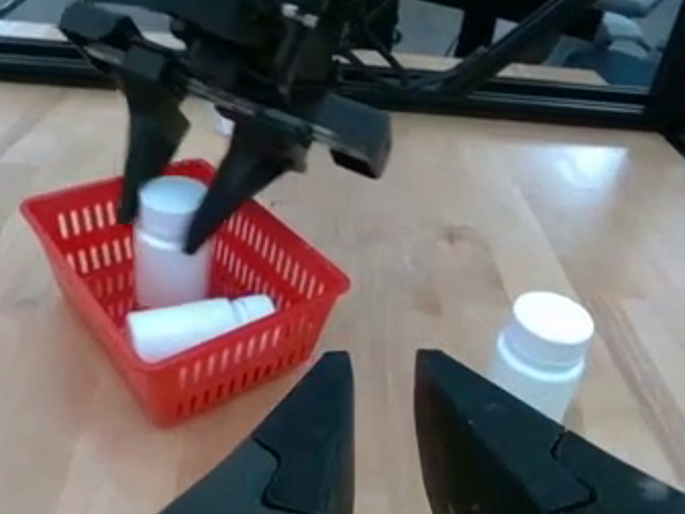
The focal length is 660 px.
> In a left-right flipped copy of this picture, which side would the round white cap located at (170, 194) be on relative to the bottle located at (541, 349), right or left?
right
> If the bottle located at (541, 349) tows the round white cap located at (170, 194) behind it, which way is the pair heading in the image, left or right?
right
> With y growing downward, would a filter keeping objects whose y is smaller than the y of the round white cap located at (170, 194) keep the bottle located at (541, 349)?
no
